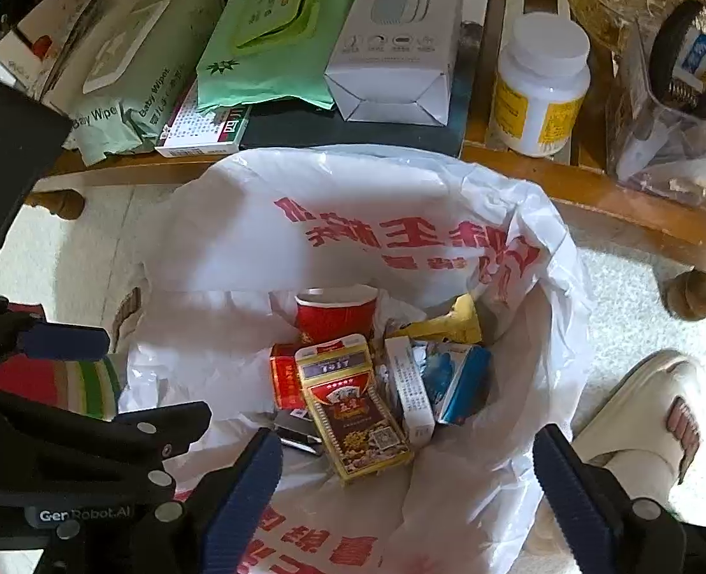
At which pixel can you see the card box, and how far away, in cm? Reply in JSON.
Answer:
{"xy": [357, 416], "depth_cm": 29.6}

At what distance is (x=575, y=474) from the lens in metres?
0.074

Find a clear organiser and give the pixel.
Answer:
(685, 127)

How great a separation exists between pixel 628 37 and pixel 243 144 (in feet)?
0.841

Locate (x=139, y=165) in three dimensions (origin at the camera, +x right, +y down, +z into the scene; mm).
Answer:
(-194, -111, 303)

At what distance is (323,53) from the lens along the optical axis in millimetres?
210

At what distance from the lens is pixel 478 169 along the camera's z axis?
0.556 ft

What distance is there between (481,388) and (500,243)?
116 mm

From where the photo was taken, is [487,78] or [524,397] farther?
[487,78]

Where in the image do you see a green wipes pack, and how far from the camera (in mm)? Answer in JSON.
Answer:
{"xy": [278, 31], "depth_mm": 218}

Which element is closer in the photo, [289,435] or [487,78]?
[487,78]

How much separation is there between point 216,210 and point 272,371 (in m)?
0.149

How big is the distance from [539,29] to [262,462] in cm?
21.1

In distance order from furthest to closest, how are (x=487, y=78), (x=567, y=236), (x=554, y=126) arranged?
(x=487, y=78) > (x=554, y=126) > (x=567, y=236)

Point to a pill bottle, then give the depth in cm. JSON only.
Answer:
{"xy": [539, 88], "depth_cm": 15.9}

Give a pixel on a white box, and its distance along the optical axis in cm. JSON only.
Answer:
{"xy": [405, 18], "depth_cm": 18.6}

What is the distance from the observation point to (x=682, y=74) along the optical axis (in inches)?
5.35

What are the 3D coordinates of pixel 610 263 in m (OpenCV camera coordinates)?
(0.267, -0.032, 0.347)

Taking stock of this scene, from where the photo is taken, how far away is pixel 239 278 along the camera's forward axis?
0.863ft

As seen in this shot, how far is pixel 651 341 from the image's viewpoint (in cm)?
32.1

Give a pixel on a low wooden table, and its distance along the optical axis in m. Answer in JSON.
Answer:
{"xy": [603, 203], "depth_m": 0.204}

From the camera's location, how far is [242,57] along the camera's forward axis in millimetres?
223

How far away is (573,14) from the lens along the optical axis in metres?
0.228
